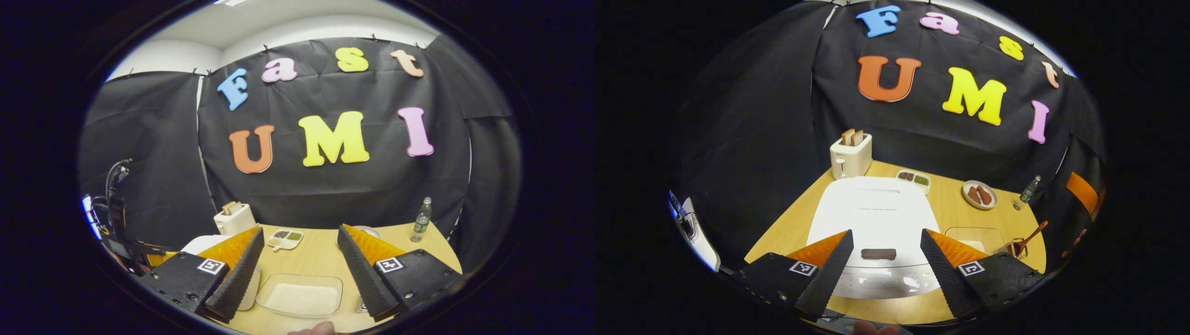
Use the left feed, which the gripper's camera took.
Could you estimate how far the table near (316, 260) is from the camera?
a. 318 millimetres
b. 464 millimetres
b
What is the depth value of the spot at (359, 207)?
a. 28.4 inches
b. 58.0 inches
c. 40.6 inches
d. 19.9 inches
a
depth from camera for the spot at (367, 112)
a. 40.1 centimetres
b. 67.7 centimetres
b
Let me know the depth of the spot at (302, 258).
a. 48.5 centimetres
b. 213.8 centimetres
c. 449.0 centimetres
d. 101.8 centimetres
a
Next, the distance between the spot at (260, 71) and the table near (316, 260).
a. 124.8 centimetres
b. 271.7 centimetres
a
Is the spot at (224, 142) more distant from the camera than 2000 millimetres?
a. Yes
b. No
b
